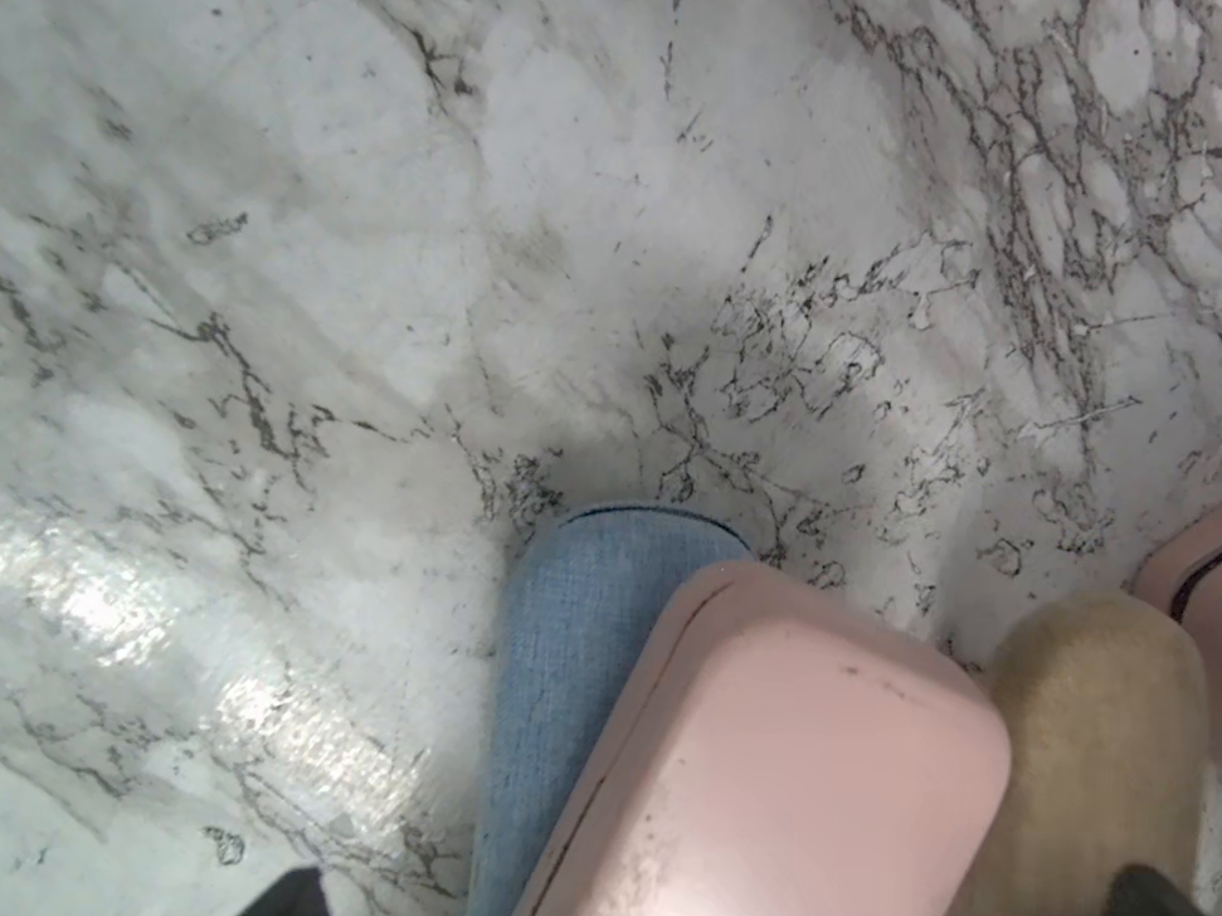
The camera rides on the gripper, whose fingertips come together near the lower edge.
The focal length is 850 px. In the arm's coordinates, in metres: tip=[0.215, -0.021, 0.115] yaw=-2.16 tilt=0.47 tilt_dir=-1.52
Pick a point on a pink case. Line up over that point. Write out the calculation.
Pink case: at (778, 814)
Going straight down, the gripper lands at: (550, 643)
Gap right in the picture ≈ 0.027 m
Gap up in the picture ≈ -0.015 m
Picture right, in the arm's axes = (cos(yaw), sin(yaw)) = (cos(-2.16), sin(-2.16)) = (-0.556, -0.831)
Picture up, in the arm's axes = (-sin(yaw), cos(yaw)) = (0.831, -0.556)
Move = gap right · picture right + gap up · picture up = 0.027 · (-0.556, -0.831) + (-0.015) · (0.831, -0.556) = (-0.027, -0.014) m
New position = tip + move = (0.215, -0.021) + (-0.027, -0.014) = (0.188, -0.035) m
Distance to move = √((-0.027)² + (-0.014)²) = 0.030 m
Lined up before moving (within 0.02 m)? 0.030 ≥ 0.02, so no
